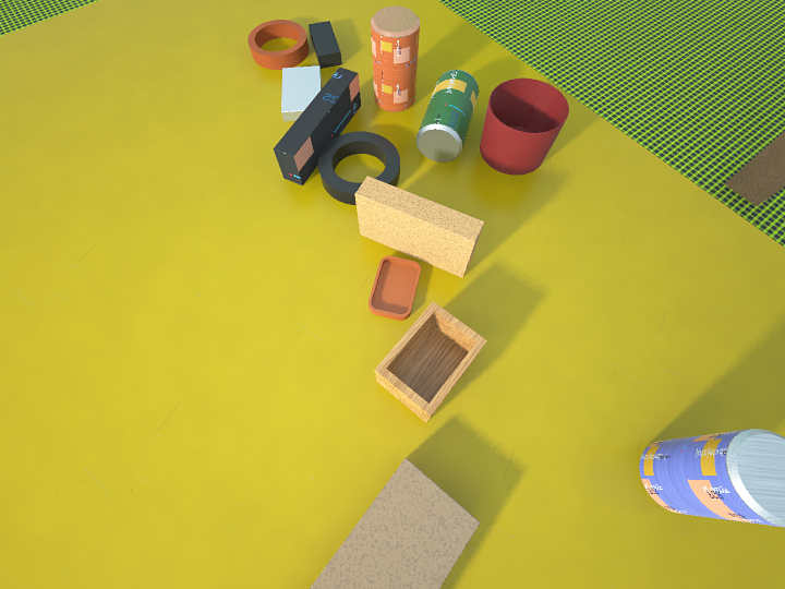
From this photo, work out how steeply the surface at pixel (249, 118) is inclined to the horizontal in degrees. 0
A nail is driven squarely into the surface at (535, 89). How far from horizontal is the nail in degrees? 2
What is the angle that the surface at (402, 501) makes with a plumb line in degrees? 90
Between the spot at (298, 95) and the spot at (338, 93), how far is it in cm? 9
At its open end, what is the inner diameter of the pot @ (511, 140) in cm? 10
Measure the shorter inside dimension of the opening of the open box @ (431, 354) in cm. 5
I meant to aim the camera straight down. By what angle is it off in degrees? 25
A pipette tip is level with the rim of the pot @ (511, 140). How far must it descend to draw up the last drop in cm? 8
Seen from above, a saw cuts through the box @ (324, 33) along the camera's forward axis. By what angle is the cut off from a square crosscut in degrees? 74
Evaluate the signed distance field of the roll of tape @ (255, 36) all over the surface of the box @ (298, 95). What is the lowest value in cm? 2
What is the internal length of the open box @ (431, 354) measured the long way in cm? 8
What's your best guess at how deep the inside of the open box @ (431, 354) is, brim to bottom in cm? 5
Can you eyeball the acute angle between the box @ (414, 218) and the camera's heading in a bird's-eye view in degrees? 63
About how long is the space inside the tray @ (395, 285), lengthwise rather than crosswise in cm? 7
